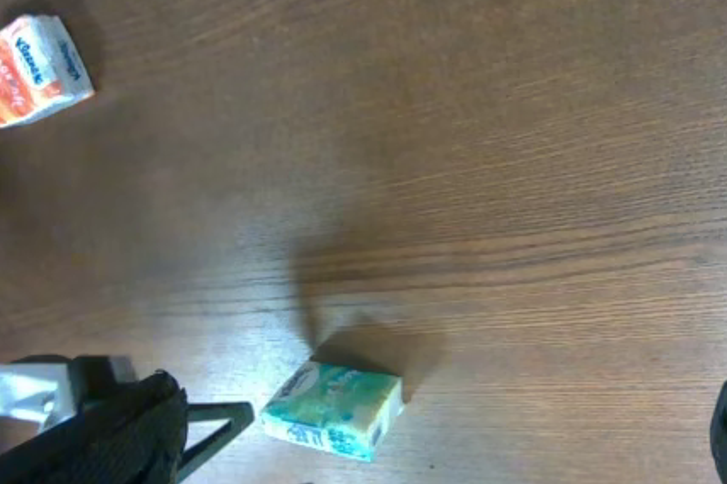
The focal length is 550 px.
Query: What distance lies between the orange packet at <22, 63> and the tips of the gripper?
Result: 38.6 centimetres
